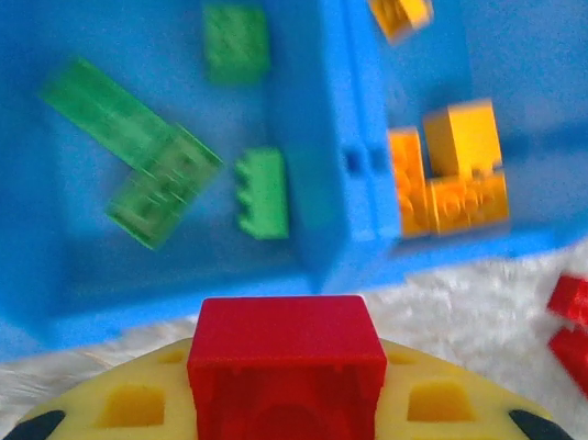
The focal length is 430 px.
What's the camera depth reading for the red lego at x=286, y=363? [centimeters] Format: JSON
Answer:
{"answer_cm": 6.3}
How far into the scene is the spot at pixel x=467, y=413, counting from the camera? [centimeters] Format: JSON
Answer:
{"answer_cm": 6.4}
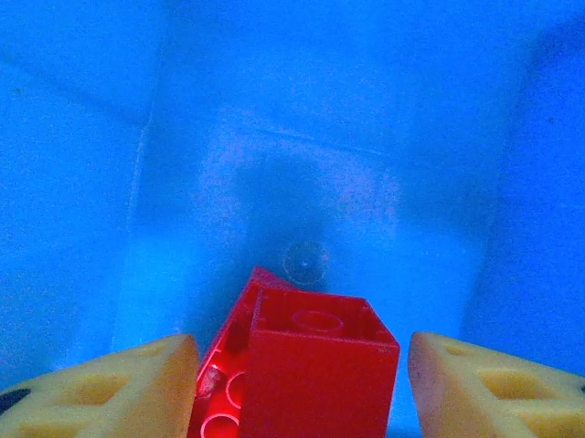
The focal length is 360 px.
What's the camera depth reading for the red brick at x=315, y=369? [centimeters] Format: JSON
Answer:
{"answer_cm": 7.4}
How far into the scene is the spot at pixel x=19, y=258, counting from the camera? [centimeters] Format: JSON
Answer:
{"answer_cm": 8.2}
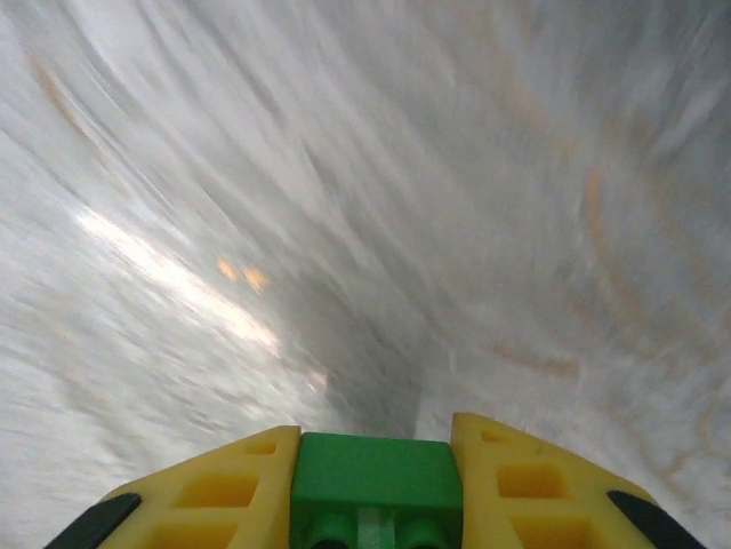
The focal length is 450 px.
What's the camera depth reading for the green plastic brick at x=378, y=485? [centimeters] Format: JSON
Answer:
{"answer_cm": 7.3}
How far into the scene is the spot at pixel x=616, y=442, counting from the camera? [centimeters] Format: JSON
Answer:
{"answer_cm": 12.4}
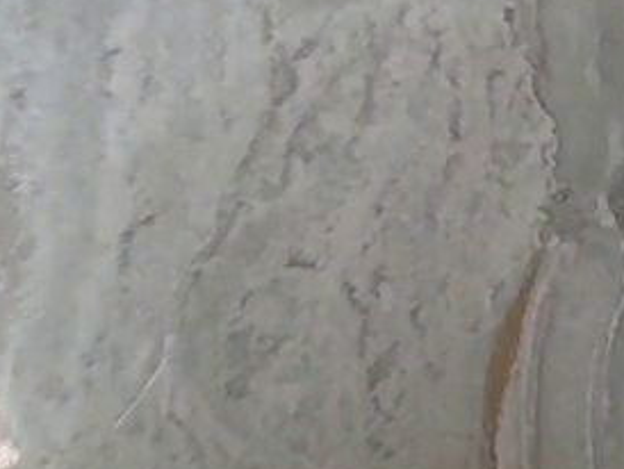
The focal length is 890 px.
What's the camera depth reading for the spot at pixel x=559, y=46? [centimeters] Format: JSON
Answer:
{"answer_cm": 9.9}
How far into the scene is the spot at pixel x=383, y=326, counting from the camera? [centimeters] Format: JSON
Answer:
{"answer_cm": 9.8}
